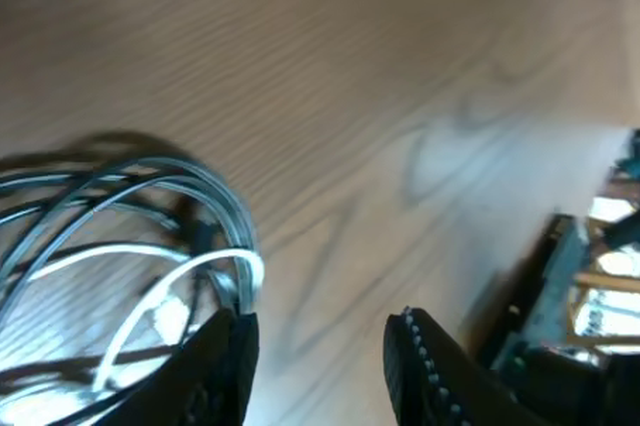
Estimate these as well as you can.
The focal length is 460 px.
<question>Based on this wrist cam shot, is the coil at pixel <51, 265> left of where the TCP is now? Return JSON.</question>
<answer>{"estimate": true}</answer>
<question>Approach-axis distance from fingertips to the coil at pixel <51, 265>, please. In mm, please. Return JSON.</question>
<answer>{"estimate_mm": 73}</answer>
